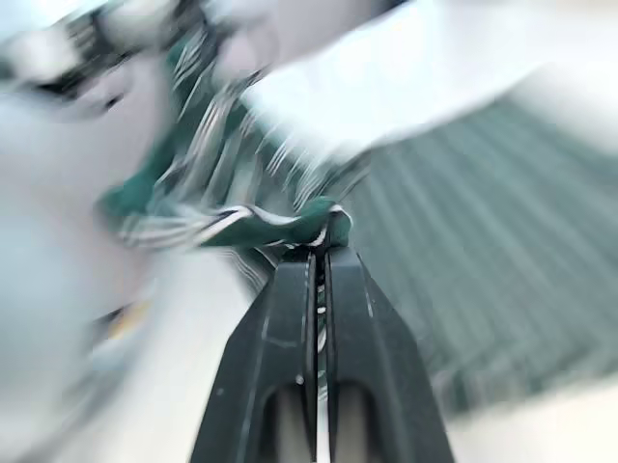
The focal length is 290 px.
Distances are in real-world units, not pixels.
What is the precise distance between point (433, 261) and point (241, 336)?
248 millimetres

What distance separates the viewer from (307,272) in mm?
74

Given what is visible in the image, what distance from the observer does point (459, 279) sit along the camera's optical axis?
0.254m

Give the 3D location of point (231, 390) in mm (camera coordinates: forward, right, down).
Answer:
(57, -16, 28)

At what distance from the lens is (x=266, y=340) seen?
0.062m

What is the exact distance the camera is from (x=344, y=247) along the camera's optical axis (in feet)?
0.281

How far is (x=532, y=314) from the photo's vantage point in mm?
217

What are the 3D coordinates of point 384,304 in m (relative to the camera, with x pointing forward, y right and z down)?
(0.067, 0.017, 0.013)

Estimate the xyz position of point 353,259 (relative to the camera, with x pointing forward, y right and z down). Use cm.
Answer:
(7.8, 1.1, 0.4)

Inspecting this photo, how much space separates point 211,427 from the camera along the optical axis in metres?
0.053

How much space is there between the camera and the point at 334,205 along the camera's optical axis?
0.316ft

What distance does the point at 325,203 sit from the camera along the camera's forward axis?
9.7 centimetres

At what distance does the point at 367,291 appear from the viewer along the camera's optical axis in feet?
0.222
